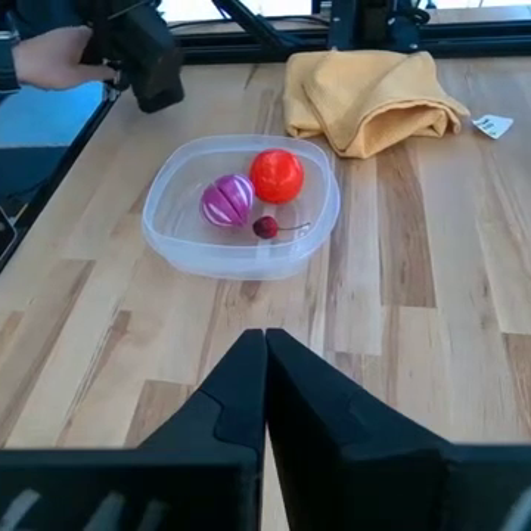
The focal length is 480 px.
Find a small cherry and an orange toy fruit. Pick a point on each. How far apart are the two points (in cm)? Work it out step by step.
Small cherry: pixel (267, 227), depth ≈ 44.7 cm
Orange toy fruit: pixel (278, 168), depth ≈ 46.0 cm
Gap in the image plane ≈ 5.9 cm
Depth gap = 46.0 − 44.7 = 1.3 cm
Distance = √(gap in the image plane² + depth gap²) = √(5.9² + 1.3²) = 6.0 cm
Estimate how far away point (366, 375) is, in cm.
35.8
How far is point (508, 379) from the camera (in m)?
0.343
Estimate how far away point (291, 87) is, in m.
0.637
